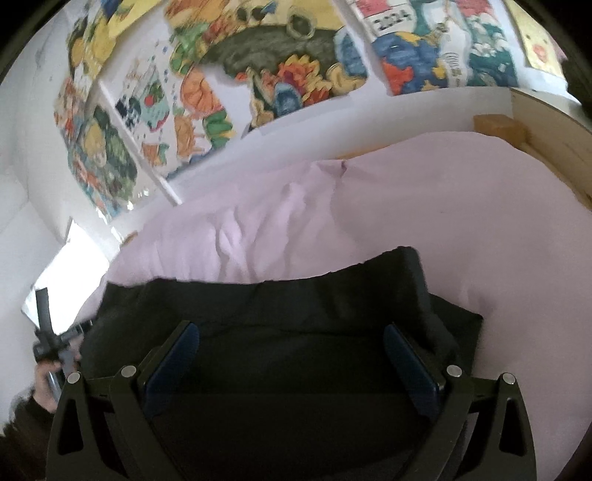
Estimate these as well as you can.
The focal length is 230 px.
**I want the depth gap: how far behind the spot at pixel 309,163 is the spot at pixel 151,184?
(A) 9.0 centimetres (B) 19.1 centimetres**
B

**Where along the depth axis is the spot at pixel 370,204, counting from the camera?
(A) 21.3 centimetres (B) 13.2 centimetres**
A

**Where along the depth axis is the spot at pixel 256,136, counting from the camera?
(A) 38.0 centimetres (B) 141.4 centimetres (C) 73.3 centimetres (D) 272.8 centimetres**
A

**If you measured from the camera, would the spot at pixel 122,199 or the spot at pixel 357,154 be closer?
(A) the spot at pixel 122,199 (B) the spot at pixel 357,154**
B

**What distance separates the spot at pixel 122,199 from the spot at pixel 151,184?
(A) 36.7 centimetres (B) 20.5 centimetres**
B

